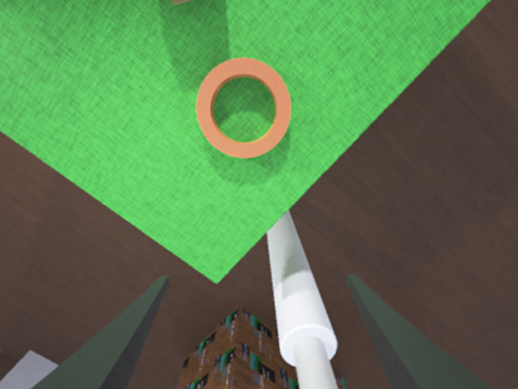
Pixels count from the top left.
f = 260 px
Of the surface at (x=103, y=293) and the surface at (x=43, y=92), the camera is closer to the surface at (x=43, y=92).
From the viewpoint of this photo, the surface at (x=75, y=268) is 1.4 m away.
Between the surface at (x=423, y=244) and the surface at (x=78, y=131), the nearer to the camera turns out to be the surface at (x=78, y=131).
The distance separating the surface at (x=43, y=92) and the surface at (x=75, y=268) is roughly 1.4 m.
